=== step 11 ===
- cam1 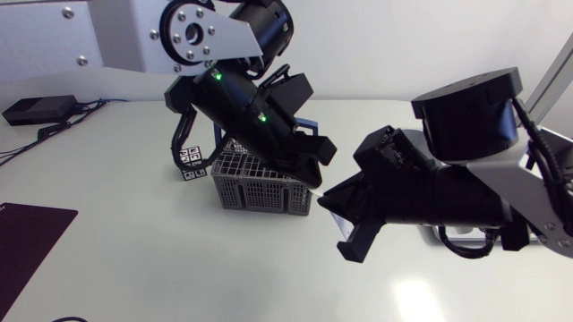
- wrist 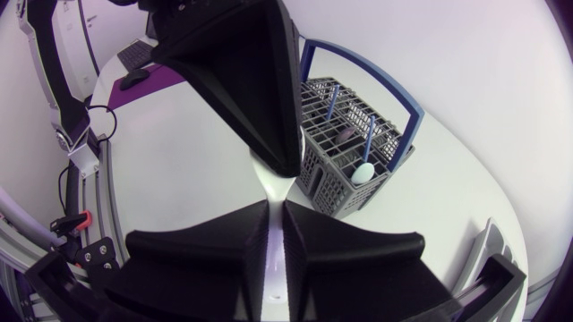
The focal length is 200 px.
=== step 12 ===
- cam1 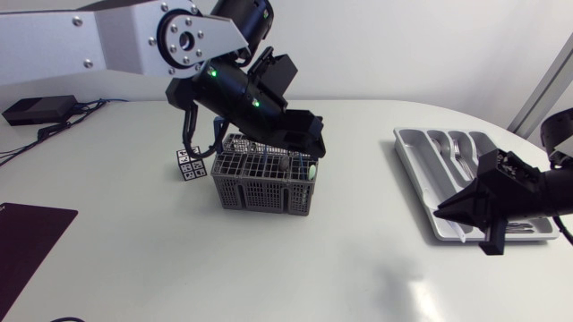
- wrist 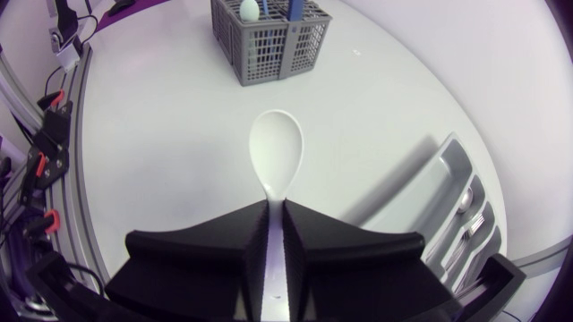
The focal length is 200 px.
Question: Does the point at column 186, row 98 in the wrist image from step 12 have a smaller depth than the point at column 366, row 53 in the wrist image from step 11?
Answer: Yes

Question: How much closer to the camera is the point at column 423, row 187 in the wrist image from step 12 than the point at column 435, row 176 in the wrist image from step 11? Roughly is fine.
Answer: 10 centimetres

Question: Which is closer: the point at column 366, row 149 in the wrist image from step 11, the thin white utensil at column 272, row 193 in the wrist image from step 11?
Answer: The thin white utensil at column 272, row 193 in the wrist image from step 11

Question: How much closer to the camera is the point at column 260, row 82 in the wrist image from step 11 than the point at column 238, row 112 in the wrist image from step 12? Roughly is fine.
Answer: 22 centimetres

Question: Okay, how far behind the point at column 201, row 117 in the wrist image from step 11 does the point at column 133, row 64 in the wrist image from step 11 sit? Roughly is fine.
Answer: 20 centimetres

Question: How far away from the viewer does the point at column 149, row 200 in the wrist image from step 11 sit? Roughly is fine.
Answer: 31 centimetres

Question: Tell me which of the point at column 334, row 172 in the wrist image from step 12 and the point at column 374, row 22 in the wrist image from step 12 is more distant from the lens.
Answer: The point at column 374, row 22 in the wrist image from step 12

